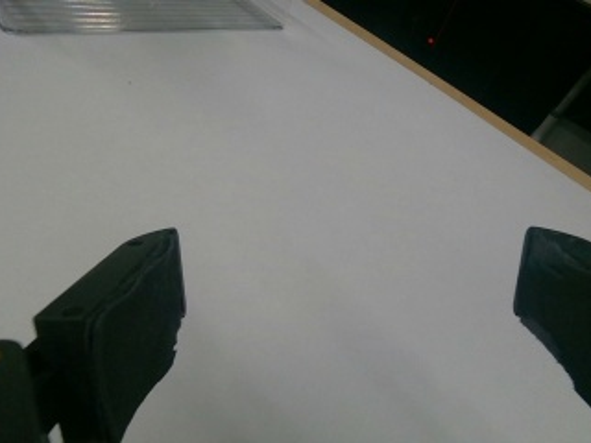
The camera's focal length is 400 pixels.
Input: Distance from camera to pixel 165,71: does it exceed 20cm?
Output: yes
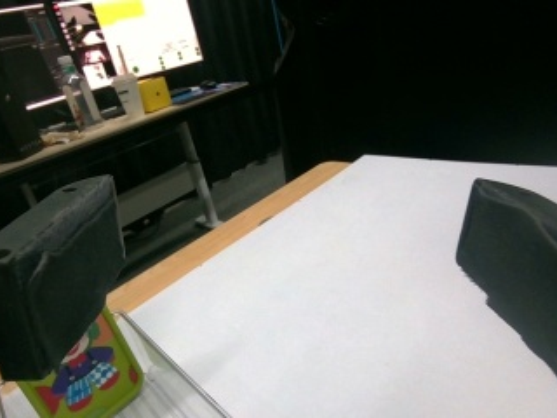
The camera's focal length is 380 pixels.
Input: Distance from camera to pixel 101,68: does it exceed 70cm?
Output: yes
